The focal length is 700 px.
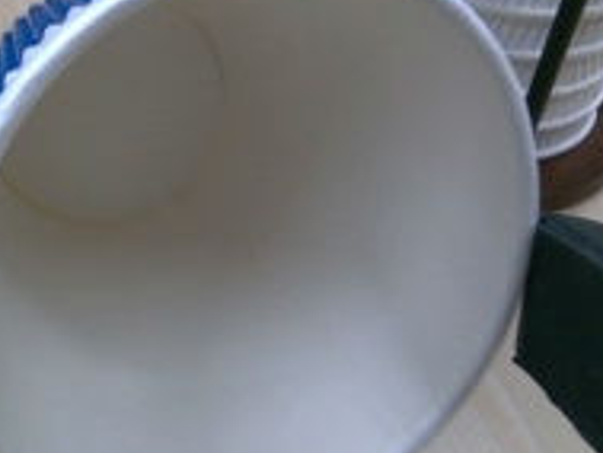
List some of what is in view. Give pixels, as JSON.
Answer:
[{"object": "cup", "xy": [228, 240]}]

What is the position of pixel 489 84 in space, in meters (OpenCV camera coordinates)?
(0.022, -0.017, 0.087)

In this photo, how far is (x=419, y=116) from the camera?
9.6 cm

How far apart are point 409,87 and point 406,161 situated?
0.46 inches

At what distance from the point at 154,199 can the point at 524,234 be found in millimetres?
75

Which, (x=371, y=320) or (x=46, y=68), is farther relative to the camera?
(x=371, y=320)

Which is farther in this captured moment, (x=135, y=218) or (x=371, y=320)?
(x=135, y=218)

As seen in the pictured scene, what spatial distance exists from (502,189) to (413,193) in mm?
13

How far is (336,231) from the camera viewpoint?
116 mm

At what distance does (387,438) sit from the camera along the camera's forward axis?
0.338 feet

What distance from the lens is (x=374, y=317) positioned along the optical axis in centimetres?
11.0

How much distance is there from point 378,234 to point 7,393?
0.058m

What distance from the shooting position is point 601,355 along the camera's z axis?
3.40 inches

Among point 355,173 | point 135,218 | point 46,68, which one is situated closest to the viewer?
point 46,68

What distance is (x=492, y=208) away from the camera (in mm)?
95

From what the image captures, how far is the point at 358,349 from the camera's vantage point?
110 millimetres

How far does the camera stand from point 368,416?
0.105m

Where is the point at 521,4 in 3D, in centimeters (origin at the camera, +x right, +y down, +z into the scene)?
(6.4, -6.6, 21.6)
